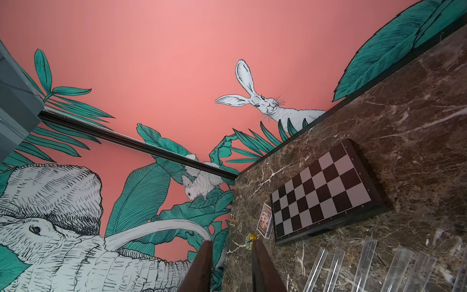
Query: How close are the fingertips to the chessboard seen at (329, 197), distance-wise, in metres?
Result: 0.330 metres
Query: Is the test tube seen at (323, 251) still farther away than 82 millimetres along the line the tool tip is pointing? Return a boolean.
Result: True
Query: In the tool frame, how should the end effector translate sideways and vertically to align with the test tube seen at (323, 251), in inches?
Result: 7.7 inches to the right / 9.9 inches down
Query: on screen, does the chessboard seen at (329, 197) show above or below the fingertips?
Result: Above
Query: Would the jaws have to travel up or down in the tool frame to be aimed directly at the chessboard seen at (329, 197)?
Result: Down
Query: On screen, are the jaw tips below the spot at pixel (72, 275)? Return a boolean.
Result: False
